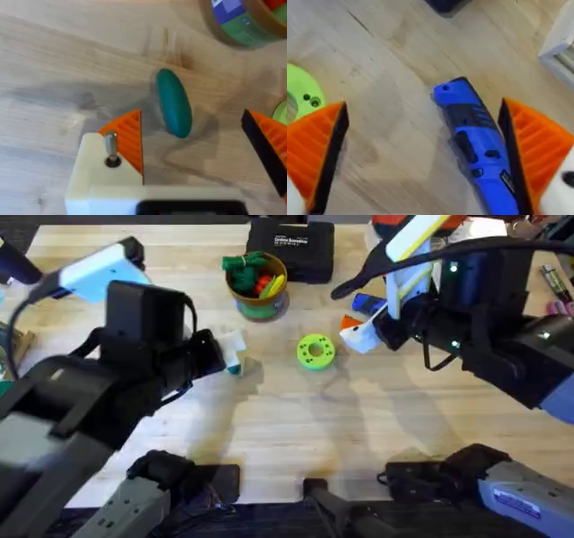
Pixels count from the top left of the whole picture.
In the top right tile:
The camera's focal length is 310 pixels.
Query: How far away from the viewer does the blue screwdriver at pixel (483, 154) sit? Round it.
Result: 32 cm or so.
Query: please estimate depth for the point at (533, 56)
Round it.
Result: I'd say 43 cm.
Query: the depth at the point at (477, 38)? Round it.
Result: About 40 cm.
